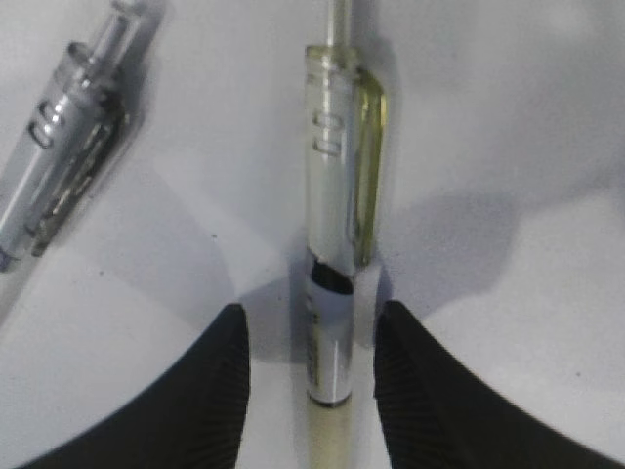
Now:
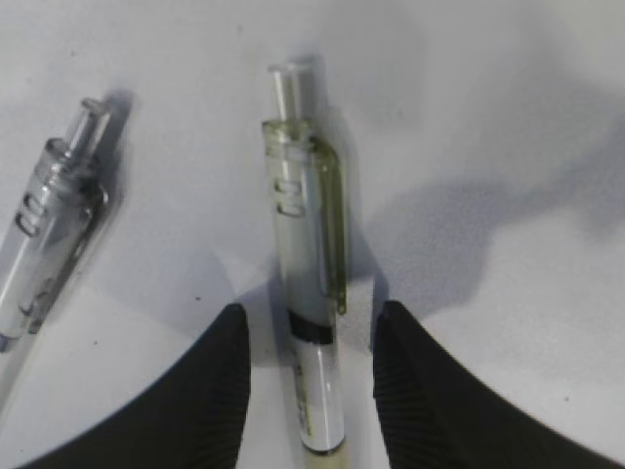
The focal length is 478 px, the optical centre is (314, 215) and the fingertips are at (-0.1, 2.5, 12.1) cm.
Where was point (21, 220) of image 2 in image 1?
[35, 129]
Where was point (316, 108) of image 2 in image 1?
[366, 37]
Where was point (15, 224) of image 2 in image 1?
[27, 134]
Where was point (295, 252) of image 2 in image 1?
[326, 194]
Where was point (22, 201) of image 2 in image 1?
[37, 109]
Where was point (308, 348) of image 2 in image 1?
[325, 298]
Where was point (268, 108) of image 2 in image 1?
[313, 31]
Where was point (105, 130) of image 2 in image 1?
[134, 39]
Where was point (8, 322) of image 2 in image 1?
[11, 241]
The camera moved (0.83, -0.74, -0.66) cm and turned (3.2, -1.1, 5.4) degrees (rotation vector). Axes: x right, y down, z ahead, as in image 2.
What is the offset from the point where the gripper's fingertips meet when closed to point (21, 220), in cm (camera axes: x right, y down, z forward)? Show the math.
Match in image 1: (35, 129)
Lens distortion: small
Corrected for the turn = (35, 129) rotated by (-3.2, 1.1, -5.4) degrees = (44, 183)
Parallax in y = 183 - 220 = -37 px
Pixels from centre = 183 - 215 = -32 px
Depth = (focal length · move down - pixels from centre · move ahead) / parallax = (478 · (-0.74) - (-32) · (-0.66)) / (-37) = (-353.72 - 21.12) / (-37) = -374.84 / (-37) = 10.1 cm
Right of the camera = (x - centre x) · depth / focal length = (21 - 314) · 10.1 / 478 = -6.2 cm
Down from the camera = (y - centre y) · depth / focal length = (220 - 215) · 10.1 / 478 = 0.1 cm
Offset = (right, down, depth) - fingertips = (-6.2, 0.1, 10.1) - (-0.1, 2.5, 12.1) = (-6.1, -2.4, -2.0) cm
Would closing now pinch that exact spot? no
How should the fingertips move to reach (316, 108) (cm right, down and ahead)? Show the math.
Match in image 1: (366, 37)
Lens distortion: small
Corrected for the turn = (366, 37) rotated by (-3.2, 1.1, -5.4) degrees = (359, 62)
Parallax in y = 62 - 108 = -46 px
Pixels from centre = 62 - 215 = -153 px
Depth = (focal length · move down - pixels from centre · move ahead) / parallax = (478 · (-0.74) - (-153) · (-0.66)) / (-46) = (-353.72 - 100.98) / (-46) = -454.7 / (-46) = 9.9 cm
Right of the camera = (x - centre x) · depth / focal length = (316 - 314) · 9.9 / 478 = 0.0 cm
Down from the camera = (y - centre y) · depth / focal length = (108 - 215) · 9.9 / 478 = -2.2 cm
Offset = (right, down, depth) - fingertips = (0.0, -2.2, 9.9) - (-0.1, 2.5, 12.1) = (0.1, -4.7, -2.2) cm
Would closing now pinch that exact spot? no
